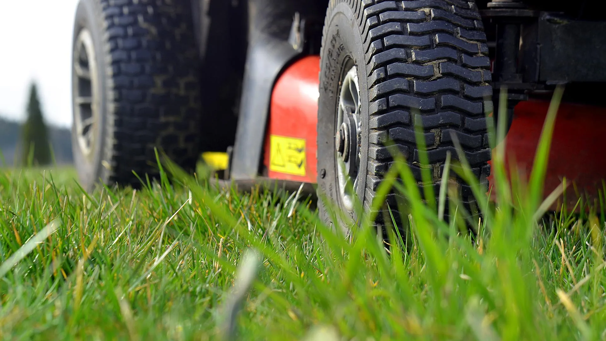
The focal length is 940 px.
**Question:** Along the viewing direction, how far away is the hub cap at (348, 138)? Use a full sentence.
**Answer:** The camera sees the hub cap at (348, 138) at a depth of 1.1 meters.

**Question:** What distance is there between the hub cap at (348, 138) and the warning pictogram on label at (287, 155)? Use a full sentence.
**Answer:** From the hub cap at (348, 138) to the warning pictogram on label at (287, 155) it is 0.3 meters.

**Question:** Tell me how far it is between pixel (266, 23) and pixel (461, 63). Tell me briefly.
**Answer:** Straight-line distance, pixel (266, 23) to pixel (461, 63): 0.5 meters.

